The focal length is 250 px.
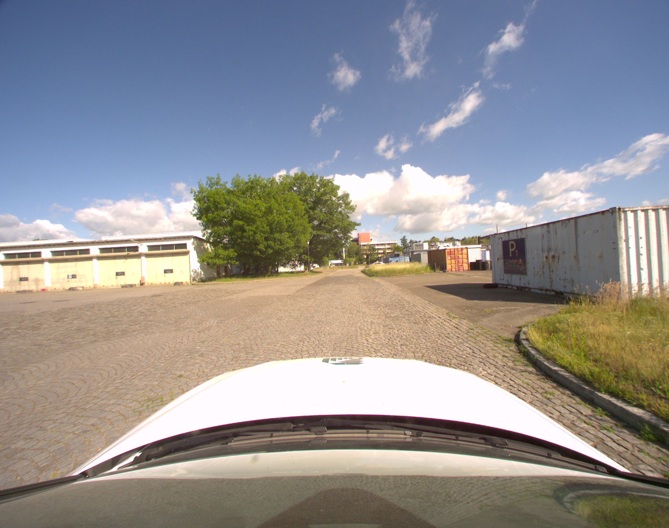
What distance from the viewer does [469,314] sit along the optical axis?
692 cm

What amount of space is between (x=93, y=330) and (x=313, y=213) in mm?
34945

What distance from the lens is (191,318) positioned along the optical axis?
814 cm

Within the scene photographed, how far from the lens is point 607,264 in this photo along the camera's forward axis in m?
6.89

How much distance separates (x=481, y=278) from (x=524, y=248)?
7.74m

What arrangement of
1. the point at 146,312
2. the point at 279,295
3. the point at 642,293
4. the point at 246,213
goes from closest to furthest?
1. the point at 642,293
2. the point at 146,312
3. the point at 279,295
4. the point at 246,213

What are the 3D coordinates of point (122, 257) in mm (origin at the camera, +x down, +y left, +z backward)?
(-647, 26088, -30192)

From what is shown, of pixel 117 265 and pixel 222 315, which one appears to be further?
pixel 117 265

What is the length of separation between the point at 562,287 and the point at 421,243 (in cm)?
5318

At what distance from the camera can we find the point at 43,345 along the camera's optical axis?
18.9 ft

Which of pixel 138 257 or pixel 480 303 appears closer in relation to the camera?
pixel 480 303

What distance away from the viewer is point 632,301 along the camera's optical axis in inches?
214

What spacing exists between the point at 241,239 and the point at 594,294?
103 ft

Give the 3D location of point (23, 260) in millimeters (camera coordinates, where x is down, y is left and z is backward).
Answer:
(-194, 38124, -30246)

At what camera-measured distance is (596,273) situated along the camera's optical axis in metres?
7.21

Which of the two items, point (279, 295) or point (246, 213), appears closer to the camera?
point (279, 295)

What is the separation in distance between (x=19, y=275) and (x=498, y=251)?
165 feet

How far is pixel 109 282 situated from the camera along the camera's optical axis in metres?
30.3

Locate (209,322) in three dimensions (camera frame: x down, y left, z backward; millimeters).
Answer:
(1727, 3766, -7278)

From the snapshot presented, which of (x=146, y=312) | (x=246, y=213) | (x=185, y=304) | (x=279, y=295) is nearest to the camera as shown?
(x=146, y=312)

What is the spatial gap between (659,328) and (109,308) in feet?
56.1

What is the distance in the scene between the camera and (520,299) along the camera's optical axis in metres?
8.42

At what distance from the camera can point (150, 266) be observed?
3006 cm
